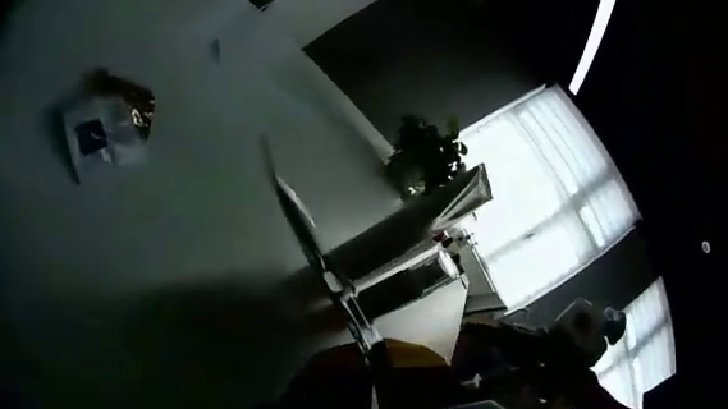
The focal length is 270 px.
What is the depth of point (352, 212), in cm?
45.3
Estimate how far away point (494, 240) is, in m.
2.306
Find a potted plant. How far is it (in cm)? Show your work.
Location: (426, 160)
Edge pixels: (391, 154), (461, 159)
Apparent size = √((461 - 391)² + (159 - 154)²) = 70 px
Real size ≈ 28.5 cm
Depth = focal length × real size / apparent size = 270 × 28.5 / 70 = 109.9 cm
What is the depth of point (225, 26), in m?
0.358
